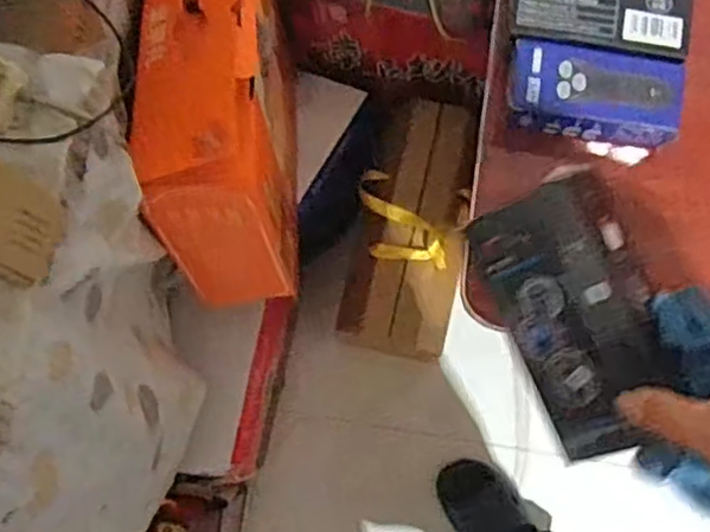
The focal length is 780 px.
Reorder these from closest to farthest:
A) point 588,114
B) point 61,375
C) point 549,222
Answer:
point 549,222 < point 61,375 < point 588,114

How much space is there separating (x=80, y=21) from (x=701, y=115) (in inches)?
25.67

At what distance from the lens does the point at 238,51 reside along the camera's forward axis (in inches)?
33.44

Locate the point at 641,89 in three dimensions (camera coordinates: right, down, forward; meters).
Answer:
(0.271, -0.167, 0.732)

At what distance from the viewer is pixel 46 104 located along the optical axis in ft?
2.073

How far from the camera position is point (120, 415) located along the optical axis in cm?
77.5

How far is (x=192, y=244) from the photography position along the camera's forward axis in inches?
35.74

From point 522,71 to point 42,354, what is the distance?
0.498 m

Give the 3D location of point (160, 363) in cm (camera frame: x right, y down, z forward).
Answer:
(-23.3, 11.6, 94.0)

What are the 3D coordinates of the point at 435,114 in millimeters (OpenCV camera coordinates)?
(122, -229, 1170)

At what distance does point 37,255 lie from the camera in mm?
584

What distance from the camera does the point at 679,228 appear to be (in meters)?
0.749

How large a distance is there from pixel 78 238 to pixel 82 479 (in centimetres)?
24.1

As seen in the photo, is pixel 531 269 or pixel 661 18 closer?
pixel 531 269

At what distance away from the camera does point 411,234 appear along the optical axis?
1.148 m

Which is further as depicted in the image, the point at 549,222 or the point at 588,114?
the point at 588,114

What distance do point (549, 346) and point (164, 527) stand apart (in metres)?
0.821

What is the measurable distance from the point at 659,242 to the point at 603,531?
901 mm

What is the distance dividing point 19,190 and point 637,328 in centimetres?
42.9

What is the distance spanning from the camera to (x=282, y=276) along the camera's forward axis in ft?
3.250

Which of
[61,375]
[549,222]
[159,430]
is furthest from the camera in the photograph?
[159,430]

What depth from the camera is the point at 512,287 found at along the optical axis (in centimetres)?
53.8
